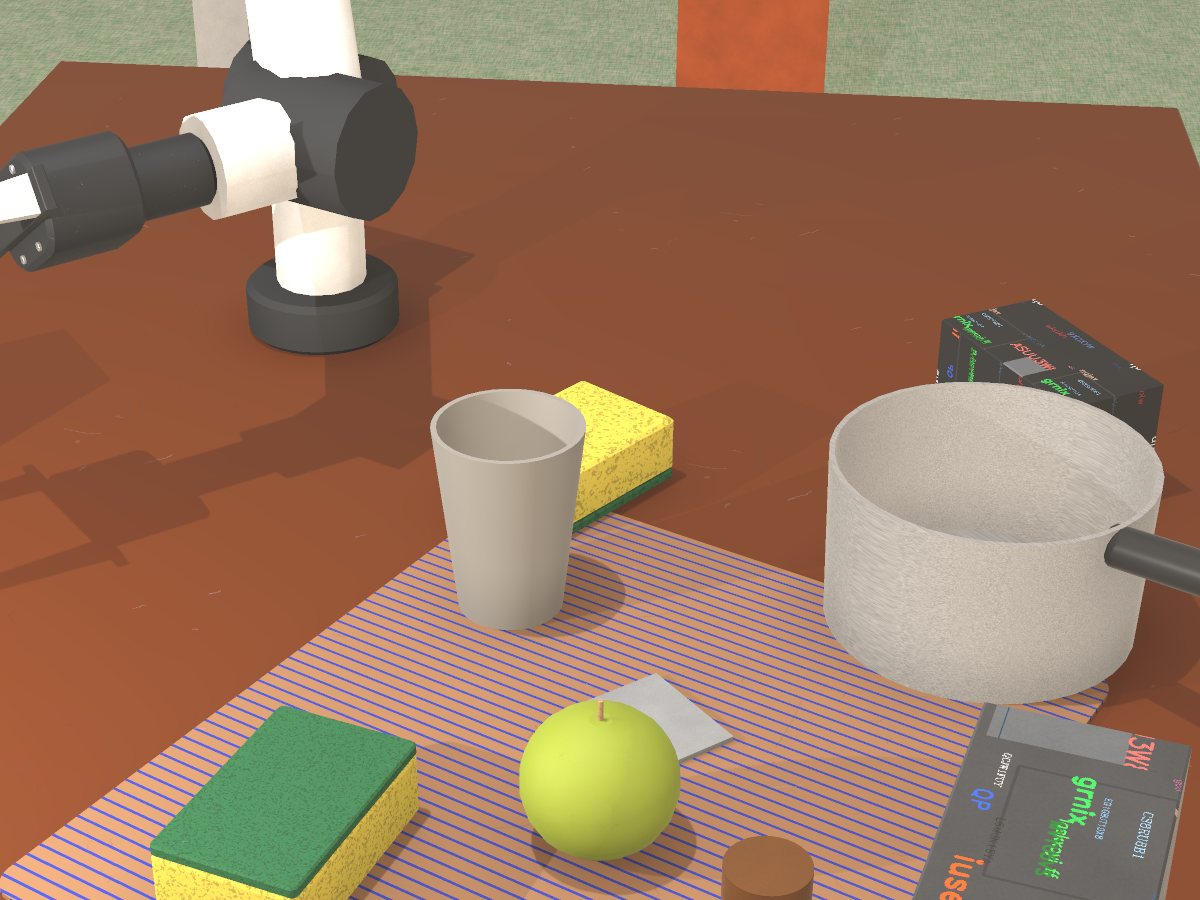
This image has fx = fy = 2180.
range to the cup located at column 509, row 501 ... 109.6 cm
estimated depth of the pot located at column 995, row 491 ... 121.7 cm
farthest of the point at column 258, row 883 and the point at column 445, row 507 ... the point at column 445, row 507
the point at column 601, row 822 depth from viewpoint ... 94.9 cm
